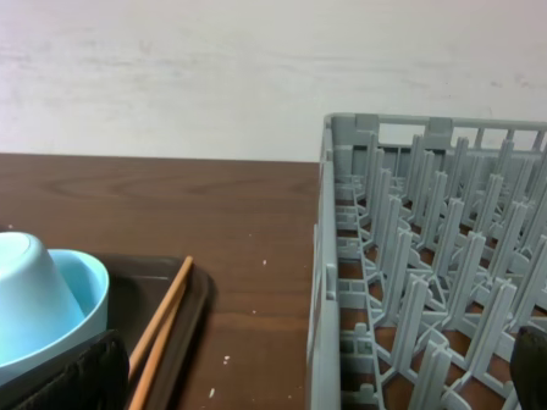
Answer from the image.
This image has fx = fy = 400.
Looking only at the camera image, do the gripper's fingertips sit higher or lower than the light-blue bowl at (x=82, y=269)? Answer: lower
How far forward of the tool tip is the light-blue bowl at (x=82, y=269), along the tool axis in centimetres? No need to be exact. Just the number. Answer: 19
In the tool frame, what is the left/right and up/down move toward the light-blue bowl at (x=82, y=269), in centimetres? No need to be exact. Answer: 18 left, 10 down
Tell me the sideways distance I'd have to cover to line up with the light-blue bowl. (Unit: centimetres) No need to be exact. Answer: 18 left
